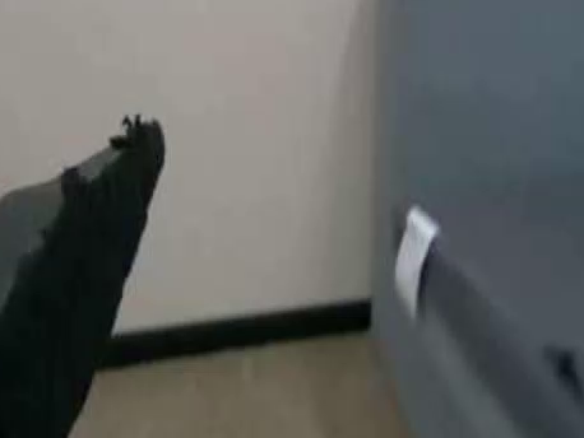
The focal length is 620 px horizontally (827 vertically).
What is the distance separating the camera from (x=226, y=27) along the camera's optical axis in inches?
40.75

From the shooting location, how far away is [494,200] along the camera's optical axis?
34.16 inches

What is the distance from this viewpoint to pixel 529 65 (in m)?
0.948

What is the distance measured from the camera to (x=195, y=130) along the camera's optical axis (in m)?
1.068

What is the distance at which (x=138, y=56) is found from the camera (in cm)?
102.5

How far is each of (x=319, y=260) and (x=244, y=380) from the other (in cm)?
20.8

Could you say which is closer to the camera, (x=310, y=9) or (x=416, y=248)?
(x=416, y=248)

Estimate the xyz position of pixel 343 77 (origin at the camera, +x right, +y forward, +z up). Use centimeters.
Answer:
(9.4, 108.7, 19.0)

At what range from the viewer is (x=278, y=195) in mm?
1120

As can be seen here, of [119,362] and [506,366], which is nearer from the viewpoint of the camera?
[506,366]

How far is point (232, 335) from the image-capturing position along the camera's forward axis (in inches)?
45.85

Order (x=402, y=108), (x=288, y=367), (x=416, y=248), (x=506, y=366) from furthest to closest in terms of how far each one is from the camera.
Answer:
1. (x=288, y=367)
2. (x=402, y=108)
3. (x=416, y=248)
4. (x=506, y=366)

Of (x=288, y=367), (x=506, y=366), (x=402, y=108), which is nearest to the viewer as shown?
(x=506, y=366)

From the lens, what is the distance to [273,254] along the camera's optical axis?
1145 millimetres

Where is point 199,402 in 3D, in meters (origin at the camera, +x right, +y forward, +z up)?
(-0.145, 1.058, -0.222)

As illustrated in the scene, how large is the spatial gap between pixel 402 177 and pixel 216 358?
42.9 cm

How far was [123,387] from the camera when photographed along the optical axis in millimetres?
1091

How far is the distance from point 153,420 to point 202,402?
7.7 centimetres

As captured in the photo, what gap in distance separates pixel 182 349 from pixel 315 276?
9.99 inches

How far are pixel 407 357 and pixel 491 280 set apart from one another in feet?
0.950

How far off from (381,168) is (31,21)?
58.2cm

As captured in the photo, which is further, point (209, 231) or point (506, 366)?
point (209, 231)

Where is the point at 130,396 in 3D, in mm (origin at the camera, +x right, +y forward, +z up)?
(-257, 1073, -214)
